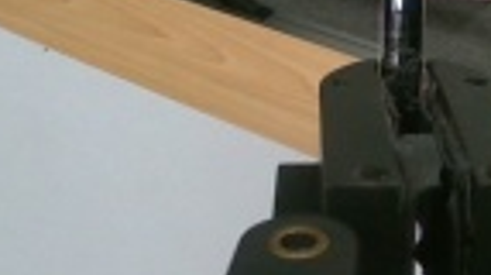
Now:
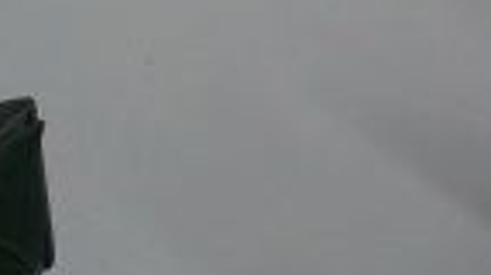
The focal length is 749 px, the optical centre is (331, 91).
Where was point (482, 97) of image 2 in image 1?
out of view
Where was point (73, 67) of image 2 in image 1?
out of view
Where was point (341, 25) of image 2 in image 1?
out of view
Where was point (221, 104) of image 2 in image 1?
out of view
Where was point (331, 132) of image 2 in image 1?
out of view
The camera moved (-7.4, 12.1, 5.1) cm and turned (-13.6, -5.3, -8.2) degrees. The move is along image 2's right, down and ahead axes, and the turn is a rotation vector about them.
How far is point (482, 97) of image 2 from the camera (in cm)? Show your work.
Match in image 1: out of view, so can't triangulate
Depth ≈ 21.6 cm
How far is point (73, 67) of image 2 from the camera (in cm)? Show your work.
Match in image 1: out of view, so can't triangulate
Depth ≈ 22.7 cm
